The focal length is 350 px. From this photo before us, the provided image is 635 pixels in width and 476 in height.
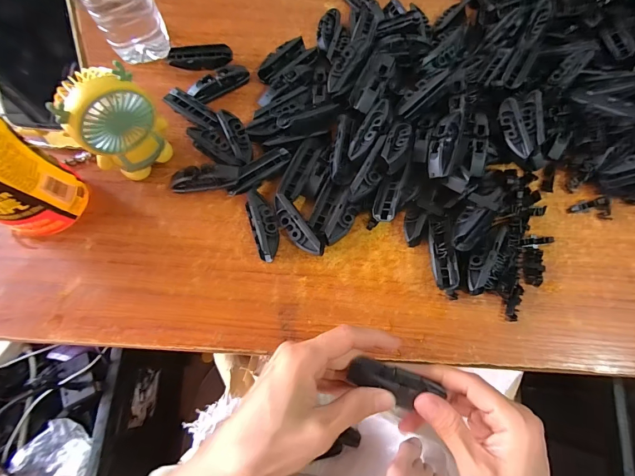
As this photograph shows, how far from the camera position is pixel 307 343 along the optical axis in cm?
22.7

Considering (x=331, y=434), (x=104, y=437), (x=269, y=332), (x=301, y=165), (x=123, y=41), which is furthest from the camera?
(x=104, y=437)

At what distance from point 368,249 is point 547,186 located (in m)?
0.200

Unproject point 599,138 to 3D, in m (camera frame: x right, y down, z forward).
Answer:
(0.286, -0.101, 0.330)

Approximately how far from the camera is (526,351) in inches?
11.54

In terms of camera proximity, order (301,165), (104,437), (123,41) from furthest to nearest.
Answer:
(104,437)
(123,41)
(301,165)

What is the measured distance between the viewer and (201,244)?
0.339 metres

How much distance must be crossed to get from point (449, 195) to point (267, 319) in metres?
0.205

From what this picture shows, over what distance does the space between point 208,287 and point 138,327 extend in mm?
66

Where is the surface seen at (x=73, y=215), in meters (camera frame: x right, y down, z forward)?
(-0.228, -0.022, 0.340)

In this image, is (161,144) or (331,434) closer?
(331,434)

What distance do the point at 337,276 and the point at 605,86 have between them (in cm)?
35.4

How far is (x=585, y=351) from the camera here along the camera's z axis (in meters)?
0.290

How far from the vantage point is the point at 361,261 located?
0.325 m

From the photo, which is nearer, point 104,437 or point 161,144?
point 161,144

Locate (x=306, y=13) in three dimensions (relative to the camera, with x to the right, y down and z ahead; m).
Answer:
(-0.014, -0.295, 0.445)

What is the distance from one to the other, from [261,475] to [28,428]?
0.575m

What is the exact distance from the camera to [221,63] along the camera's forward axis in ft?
1.318

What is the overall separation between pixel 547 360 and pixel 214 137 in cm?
37.6

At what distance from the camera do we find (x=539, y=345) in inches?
11.58

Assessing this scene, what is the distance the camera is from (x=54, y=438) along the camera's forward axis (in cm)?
56.0

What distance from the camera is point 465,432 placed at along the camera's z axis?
0.731ft

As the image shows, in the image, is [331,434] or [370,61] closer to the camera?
[331,434]
